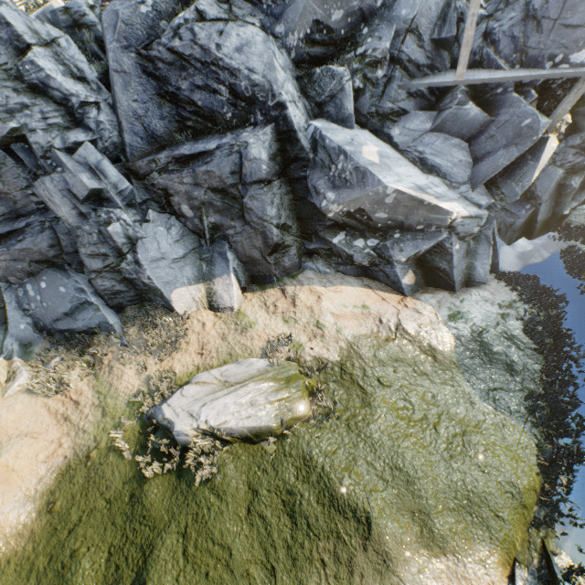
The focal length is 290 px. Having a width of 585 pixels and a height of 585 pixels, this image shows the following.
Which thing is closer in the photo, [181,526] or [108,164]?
[181,526]

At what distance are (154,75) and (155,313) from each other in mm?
6862

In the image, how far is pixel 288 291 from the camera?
9.93 m

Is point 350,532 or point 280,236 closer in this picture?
point 350,532

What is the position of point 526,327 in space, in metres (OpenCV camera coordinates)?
(7.53, 1.13, 9.39)

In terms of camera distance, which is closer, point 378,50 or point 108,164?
point 108,164

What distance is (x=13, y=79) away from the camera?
7.44m

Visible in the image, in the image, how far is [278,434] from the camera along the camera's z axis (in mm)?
6934

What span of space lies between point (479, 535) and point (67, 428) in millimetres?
9767

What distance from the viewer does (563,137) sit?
1163 cm

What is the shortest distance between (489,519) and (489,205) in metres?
9.08

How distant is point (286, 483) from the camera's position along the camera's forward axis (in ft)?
20.8

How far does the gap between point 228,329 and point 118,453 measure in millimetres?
4093

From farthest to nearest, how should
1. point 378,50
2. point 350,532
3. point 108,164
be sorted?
1. point 378,50
2. point 108,164
3. point 350,532

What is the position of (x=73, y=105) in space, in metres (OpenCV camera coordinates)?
(-5.93, -5.06, 7.92)

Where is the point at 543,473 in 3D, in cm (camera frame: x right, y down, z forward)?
(597, 432, 696)

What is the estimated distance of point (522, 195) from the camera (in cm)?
1299

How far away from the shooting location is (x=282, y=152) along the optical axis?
29.3 feet

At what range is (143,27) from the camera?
7984 millimetres

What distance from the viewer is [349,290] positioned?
34.2 ft

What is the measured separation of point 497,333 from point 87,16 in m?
15.6

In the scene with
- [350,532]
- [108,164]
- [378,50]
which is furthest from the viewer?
[378,50]

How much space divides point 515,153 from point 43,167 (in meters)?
13.5
